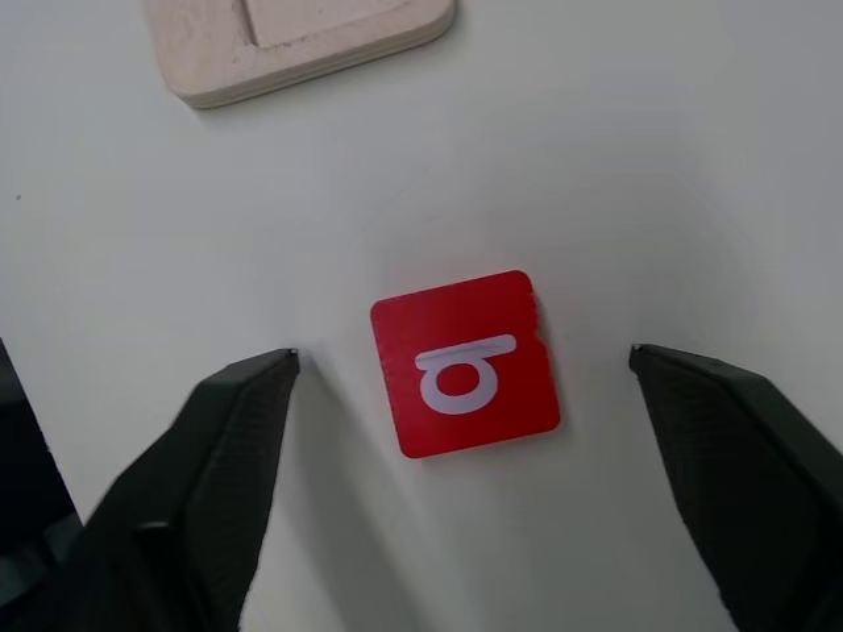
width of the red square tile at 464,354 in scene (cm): 3
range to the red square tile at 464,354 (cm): 10
